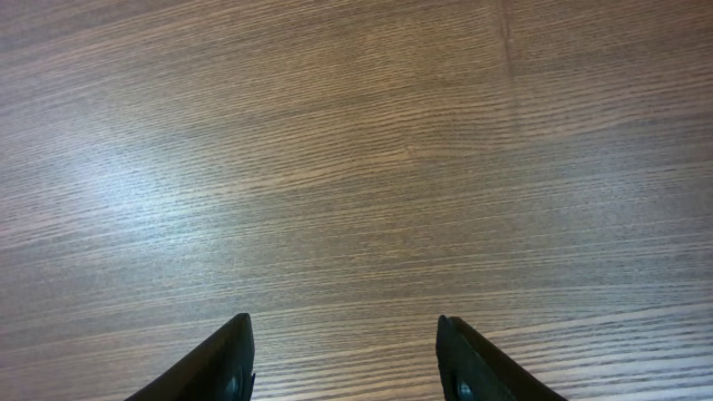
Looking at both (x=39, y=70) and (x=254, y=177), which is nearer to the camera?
(x=254, y=177)

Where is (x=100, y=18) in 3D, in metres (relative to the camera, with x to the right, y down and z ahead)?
(-0.194, -0.139, 0.274)

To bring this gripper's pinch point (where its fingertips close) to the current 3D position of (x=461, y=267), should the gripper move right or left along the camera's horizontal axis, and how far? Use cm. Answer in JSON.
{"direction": "right", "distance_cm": 7.3}

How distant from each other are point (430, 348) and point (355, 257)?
0.08 metres

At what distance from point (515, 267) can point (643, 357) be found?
0.10m

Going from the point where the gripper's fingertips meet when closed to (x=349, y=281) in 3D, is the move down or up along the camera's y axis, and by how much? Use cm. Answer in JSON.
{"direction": "down", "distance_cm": 2.2}

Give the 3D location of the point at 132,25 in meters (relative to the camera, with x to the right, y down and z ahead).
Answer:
(-0.168, -0.132, 0.271)

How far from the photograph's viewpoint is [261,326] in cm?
25.7

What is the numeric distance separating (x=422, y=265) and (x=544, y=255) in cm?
7.9

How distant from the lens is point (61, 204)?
276 millimetres

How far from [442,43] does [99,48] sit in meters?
0.26

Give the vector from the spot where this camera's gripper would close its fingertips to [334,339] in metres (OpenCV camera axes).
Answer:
(-0.013, 0.063, 0.156)

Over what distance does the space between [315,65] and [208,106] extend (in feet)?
0.28

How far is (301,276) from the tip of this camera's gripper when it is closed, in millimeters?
165

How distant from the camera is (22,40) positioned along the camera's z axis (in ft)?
0.92

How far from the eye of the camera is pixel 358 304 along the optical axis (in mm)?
250

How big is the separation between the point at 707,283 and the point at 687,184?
2.49 inches

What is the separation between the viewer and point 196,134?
0.26 metres

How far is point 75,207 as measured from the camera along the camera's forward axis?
27.4 centimetres

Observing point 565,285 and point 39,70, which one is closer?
point 565,285

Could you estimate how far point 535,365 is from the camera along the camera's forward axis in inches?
9.30

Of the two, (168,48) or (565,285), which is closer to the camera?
(565,285)

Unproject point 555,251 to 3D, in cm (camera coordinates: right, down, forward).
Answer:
(13.3, 3.4, 23.6)

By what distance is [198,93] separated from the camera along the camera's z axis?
265 mm

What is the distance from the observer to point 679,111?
0.23 meters
